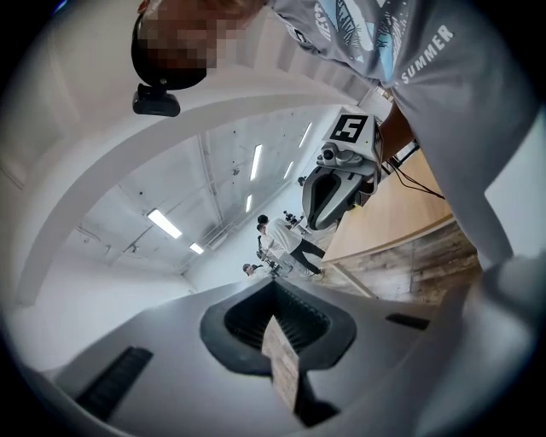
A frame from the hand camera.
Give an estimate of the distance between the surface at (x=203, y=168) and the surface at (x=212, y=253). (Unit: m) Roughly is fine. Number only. 3.51
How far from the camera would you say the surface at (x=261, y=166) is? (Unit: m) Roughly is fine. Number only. 4.27
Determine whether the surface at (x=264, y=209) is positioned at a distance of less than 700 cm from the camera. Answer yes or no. yes
